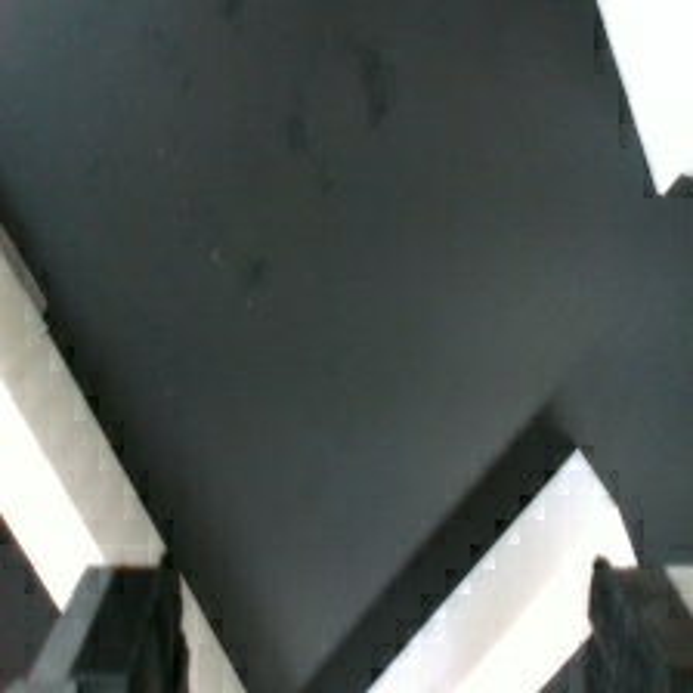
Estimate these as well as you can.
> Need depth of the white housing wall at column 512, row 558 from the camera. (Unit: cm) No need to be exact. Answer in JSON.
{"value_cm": 20}
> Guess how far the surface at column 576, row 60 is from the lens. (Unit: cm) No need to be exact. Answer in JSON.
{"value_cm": 18}
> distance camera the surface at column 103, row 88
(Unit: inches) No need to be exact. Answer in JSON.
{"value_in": 7}
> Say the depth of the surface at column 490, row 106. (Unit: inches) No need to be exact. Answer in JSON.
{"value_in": 7}
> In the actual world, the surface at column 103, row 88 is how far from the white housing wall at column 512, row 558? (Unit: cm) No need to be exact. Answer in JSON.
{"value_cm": 19}
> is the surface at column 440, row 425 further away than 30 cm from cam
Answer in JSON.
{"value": false}
